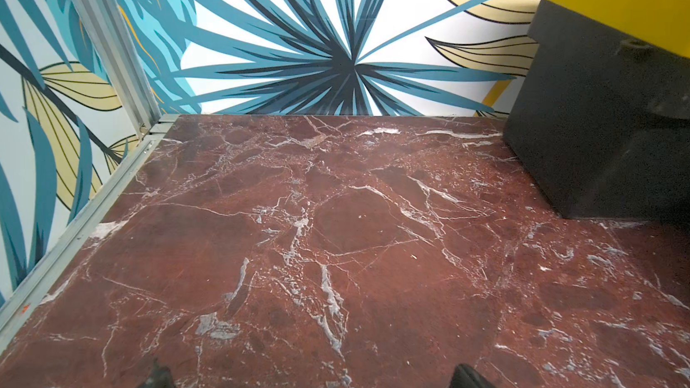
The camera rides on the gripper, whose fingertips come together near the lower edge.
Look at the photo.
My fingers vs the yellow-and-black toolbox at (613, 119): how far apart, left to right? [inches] 8.6 in right
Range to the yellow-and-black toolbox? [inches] 8.0 in
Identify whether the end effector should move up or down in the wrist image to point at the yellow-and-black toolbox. Up
